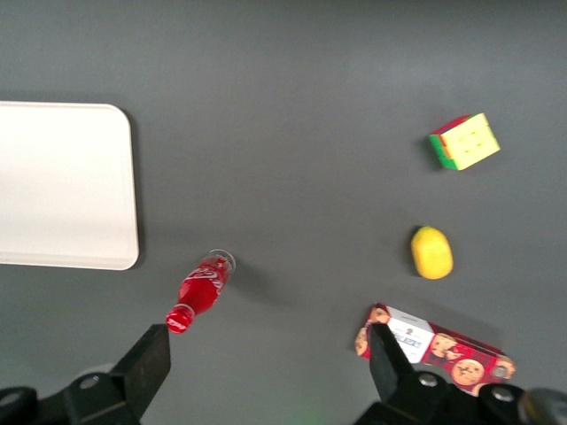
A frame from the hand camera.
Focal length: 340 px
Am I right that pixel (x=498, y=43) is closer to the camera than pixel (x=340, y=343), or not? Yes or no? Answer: yes
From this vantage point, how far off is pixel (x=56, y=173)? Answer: 21.5 inches
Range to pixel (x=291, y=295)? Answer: 22.6 inches
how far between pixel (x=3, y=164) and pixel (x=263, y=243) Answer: 17.3 inches
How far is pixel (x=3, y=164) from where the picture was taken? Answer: 21.5 inches
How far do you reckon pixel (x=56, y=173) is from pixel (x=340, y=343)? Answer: 21.7 inches
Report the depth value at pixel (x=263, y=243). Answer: 21.9 inches
